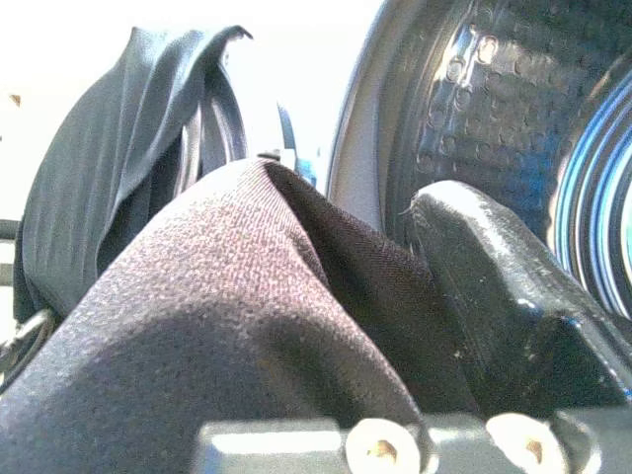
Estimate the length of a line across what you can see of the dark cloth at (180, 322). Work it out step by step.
Physical span ≈ 7.5 cm
Edges: (41, 352), (428, 271)
Span in pixels = sqrt((428 - 41)^2 + (352 - 271)^2) = 395 px
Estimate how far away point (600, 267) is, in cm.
56.7
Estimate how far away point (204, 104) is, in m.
0.372
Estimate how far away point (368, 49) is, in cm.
30.5
